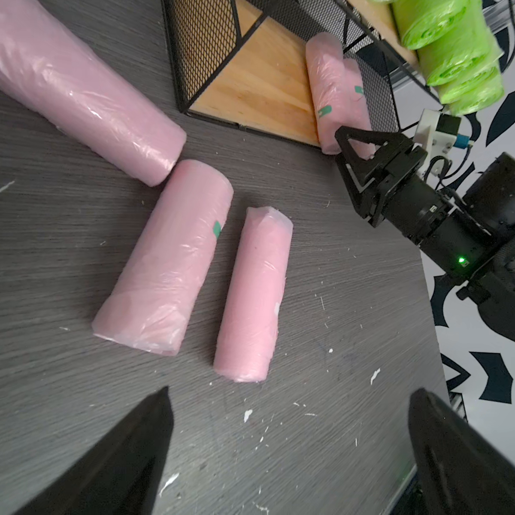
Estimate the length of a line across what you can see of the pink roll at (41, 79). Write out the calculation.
Physical size ≈ 4.8 cm
Edge pixels: (25, 105), (71, 34)
Apparent size = √((71 - 25)² + (105 - 34)²) = 85 px
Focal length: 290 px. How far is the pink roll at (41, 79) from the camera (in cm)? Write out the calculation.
Distance from the camera = focal length · physical size / apparent size = 290 · 4.8 / 85 = 16.4 cm
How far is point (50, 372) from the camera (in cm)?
17.4
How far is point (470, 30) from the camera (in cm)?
24.2
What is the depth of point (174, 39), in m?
0.27
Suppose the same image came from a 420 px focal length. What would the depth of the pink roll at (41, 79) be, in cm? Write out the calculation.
Distance from the camera = focal length · physical size / apparent size = 420 · 4.8 / 85 = 23.7 cm
